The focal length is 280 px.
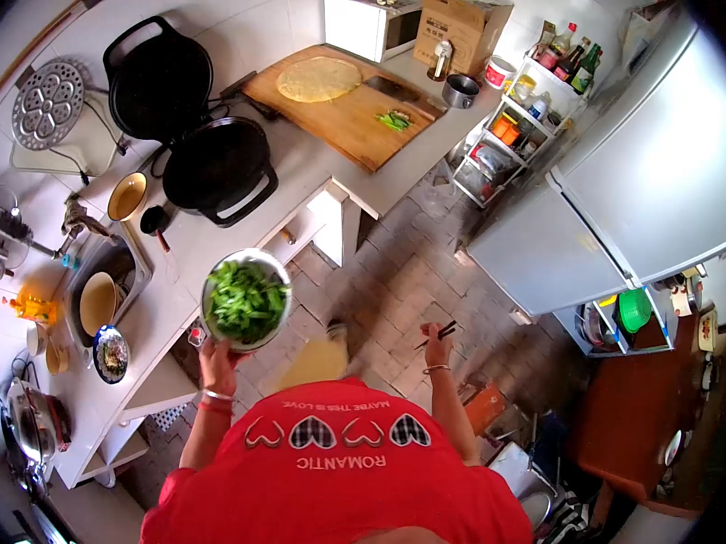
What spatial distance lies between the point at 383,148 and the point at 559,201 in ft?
2.722

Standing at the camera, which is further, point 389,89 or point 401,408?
point 389,89

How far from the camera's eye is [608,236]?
578 millimetres

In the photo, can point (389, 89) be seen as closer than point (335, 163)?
No

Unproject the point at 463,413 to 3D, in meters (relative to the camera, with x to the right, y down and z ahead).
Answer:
(0.203, 0.280, 0.479)

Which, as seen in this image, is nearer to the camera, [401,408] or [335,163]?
[401,408]

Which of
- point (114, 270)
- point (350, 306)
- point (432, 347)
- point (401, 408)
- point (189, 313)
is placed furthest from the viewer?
point (350, 306)

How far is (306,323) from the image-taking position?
1344 millimetres

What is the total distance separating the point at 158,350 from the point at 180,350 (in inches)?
34.50

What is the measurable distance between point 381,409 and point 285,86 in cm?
102.4

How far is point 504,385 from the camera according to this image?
146.9cm

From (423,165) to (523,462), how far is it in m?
1.308

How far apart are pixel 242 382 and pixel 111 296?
72.7cm

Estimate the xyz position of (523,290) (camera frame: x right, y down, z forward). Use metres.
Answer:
(0.811, 0.092, 1.240)

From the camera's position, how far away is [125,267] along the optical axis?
27.78 inches

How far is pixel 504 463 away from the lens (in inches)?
36.10

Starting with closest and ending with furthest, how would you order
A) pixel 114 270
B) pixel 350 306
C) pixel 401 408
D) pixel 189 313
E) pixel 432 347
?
pixel 401 408, pixel 432 347, pixel 189 313, pixel 114 270, pixel 350 306

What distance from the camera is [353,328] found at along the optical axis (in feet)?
4.473

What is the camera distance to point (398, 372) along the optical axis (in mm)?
1319

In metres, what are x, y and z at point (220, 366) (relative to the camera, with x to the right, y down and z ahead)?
(-0.244, 0.163, 0.418)

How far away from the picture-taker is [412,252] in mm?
1476

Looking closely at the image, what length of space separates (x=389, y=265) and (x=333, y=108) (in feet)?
2.812

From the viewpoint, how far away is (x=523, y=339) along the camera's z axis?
4.697 feet
